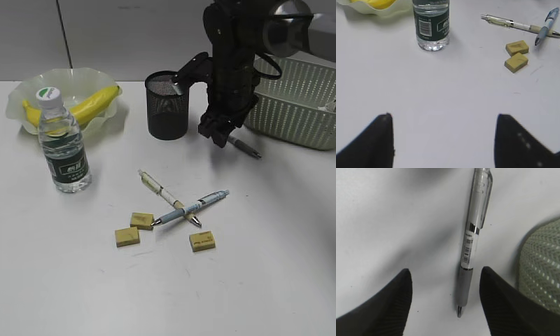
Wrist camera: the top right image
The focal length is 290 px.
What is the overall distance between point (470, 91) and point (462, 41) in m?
0.110

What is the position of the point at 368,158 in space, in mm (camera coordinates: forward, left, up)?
(86, 23, -22)

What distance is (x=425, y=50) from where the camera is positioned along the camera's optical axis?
0.489 meters

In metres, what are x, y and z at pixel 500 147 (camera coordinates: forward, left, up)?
(0.112, -0.020, -0.024)

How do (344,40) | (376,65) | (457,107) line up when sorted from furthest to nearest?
(344,40), (376,65), (457,107)

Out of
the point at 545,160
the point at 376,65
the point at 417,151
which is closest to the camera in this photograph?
the point at 545,160

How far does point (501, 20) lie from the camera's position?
1.727 feet

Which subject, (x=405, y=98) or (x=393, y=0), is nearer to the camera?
(x=405, y=98)

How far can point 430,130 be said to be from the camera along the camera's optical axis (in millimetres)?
396

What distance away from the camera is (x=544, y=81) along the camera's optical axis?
1.470 ft

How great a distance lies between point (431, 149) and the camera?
0.379 meters

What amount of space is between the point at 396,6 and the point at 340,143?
0.866 ft

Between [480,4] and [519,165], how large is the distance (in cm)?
51.2

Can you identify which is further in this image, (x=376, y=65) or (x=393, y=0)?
(x=393, y=0)

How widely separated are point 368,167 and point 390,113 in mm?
331

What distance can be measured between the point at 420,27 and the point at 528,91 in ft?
0.633

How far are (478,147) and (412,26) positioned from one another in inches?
10.33

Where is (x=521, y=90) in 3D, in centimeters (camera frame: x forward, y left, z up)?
(43.7, -11.0, -1.0)

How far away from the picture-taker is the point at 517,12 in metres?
0.553

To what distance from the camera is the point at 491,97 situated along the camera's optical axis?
43.0 cm

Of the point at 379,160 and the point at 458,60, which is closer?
the point at 379,160

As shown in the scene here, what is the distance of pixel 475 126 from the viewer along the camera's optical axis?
1.312ft

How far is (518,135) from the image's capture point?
10.0 cm
